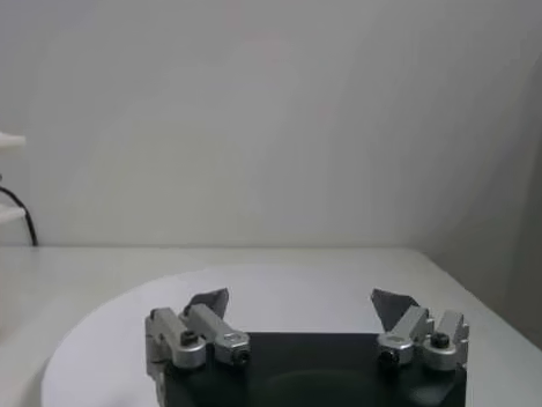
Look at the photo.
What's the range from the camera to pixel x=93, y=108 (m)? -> 0.577
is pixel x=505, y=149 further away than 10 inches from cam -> yes
